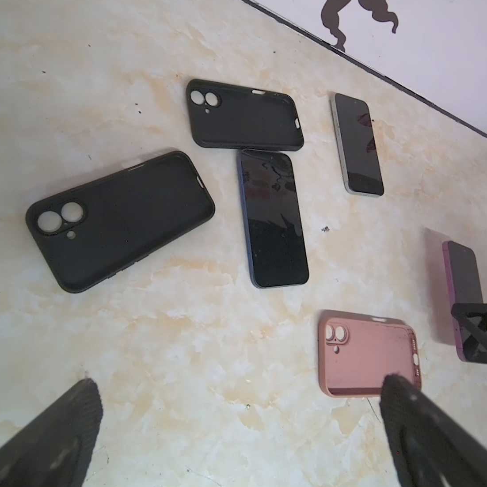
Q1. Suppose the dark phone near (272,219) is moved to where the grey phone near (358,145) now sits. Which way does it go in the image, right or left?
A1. Right

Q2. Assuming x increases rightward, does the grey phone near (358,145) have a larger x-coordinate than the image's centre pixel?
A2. Yes

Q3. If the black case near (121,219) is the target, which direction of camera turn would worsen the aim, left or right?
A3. Right

